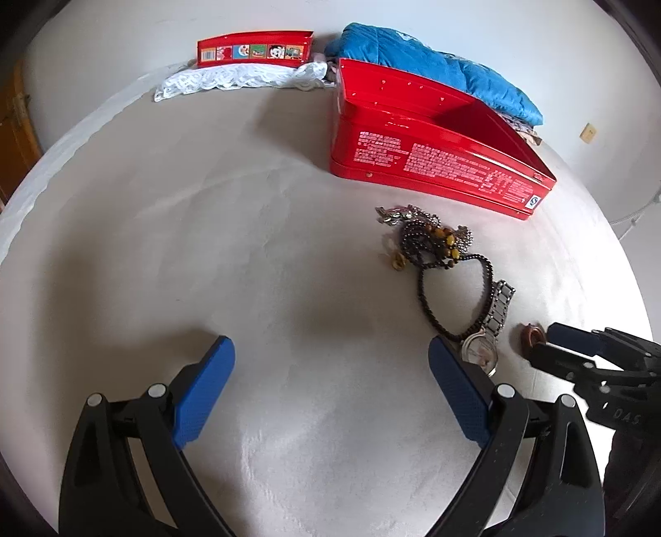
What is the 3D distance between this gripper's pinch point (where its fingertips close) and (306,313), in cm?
2.0

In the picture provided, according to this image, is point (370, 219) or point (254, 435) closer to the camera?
point (254, 435)

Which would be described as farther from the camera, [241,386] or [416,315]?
[416,315]

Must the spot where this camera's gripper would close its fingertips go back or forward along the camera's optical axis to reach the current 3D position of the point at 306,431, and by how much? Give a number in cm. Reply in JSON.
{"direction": "back", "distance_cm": 2.6}

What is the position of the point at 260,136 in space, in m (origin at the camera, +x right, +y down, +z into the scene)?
(-0.074, -0.140, 0.229)

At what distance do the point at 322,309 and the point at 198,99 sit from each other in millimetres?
379

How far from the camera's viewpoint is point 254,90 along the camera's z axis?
1.025ft

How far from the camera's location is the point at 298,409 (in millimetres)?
110

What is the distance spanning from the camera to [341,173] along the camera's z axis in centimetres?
20.5

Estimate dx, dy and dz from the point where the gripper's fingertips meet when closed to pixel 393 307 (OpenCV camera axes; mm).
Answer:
(37, -13, 17)

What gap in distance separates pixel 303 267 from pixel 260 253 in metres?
0.03

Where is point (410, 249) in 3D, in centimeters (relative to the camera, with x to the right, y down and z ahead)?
(5.4, -1.6, 17.1)

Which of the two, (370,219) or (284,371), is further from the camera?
(370,219)

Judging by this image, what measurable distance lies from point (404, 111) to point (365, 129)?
244 millimetres

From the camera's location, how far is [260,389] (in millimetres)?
112

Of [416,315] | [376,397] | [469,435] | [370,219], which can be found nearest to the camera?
[469,435]

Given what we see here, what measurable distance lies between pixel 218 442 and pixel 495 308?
0.19 meters

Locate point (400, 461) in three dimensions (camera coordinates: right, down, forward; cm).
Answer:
(3.5, 9.8, 10.0)

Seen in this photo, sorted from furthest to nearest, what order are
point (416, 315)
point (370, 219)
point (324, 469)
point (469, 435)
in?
point (370, 219)
point (416, 315)
point (324, 469)
point (469, 435)

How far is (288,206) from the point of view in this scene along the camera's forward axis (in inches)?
7.06

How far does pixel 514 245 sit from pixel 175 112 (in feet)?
1.49

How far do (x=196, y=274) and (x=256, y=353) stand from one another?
0.06m

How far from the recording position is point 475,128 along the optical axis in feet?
1.05

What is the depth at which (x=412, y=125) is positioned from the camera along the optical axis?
0.16 metres

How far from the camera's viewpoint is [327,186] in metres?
0.20

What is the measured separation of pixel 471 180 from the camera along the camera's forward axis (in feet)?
0.66

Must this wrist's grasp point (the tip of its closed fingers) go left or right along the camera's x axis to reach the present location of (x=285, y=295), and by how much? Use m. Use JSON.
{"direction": "left", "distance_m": 0.026}
